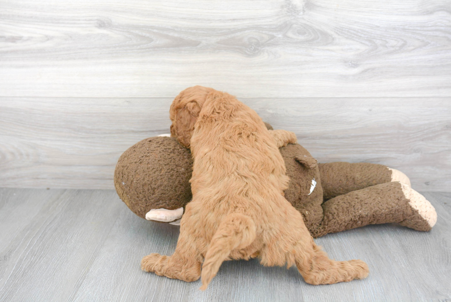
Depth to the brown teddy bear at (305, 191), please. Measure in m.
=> 0.787
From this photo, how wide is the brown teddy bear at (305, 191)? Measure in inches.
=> 7.8
